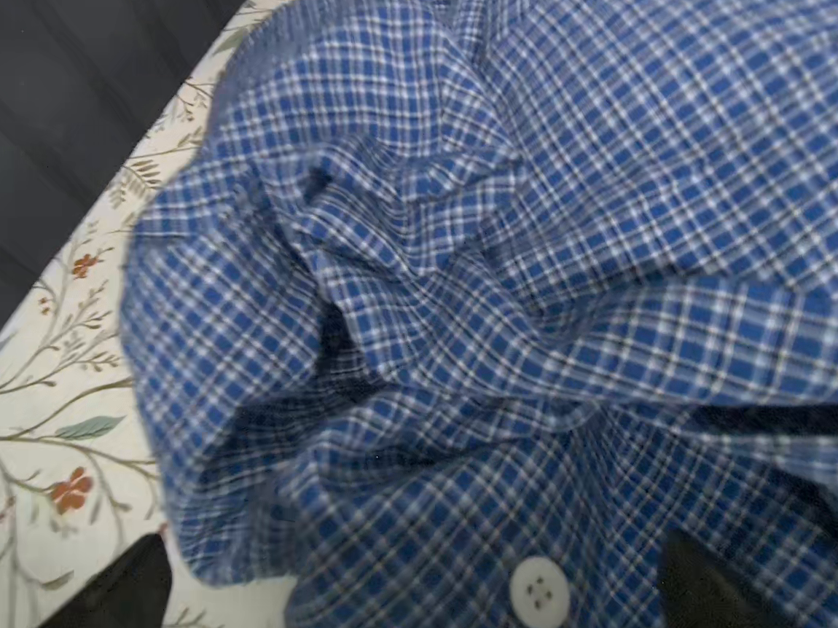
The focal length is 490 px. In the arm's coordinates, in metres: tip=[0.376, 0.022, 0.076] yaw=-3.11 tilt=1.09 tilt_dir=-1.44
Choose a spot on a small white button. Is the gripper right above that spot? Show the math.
Small white button: pixel (540, 597)
Spot straight below the gripper: (415, 569)
Gap right in the image ≈ 0.025 m
Gap up in the image ≈ -0.005 m
Image right, in the arm's axes = (cos(yaw), sin(yaw)) = (cos(-3.11), sin(-3.11)) = (-1.000, -0.032)
Image up, in the arm's axes = (-sin(yaw), cos(yaw)) = (0.032, -1.000)
Move = gap right × image right + gap up × image up = 0.025 × (-1.000, -0.032) + (-0.005) × (0.032, -1.000) = (-0.025, 0.004) m
New position = tip + move = (0.376, 0.022) + (-0.025, 0.004) = (0.351, 0.026) m
Length of the move = √((-0.025)² + 0.004²) = 0.025 m
Lined up (within 0.02 m)? 0.025 ≥ 0.02, so no
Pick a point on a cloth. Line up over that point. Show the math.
Cloth: pixel (613, 248)
Spot straight below the gripper: (415, 569)
Gap right in the image ≈ 0.055 m
Gap up in the image ≈ 0.068 m
Image right, in the arm's axes = (cos(yaw), sin(yaw)) = (cos(-3.11), sin(-3.11)) = (-1.000, -0.032)
Image up, in the arm's axes = (-sin(yaw), cos(yaw)) = (0.032, -1.000)
Move = gap right × image right + gap up × image up = 0.055 × (-1.000, -0.032) + 0.068 × (0.032, -1.000) = (-0.053, -0.070) m
New position = tip + move = (0.376, 0.022) + (-0.053, -0.070) = (0.323, -0.048) m
Length of the move = √((-0.053)² + (-0.070)²) = 0.088 m
Lined up to begin with (within 0.02 m)? 0.088 ≥ 0.02, so no
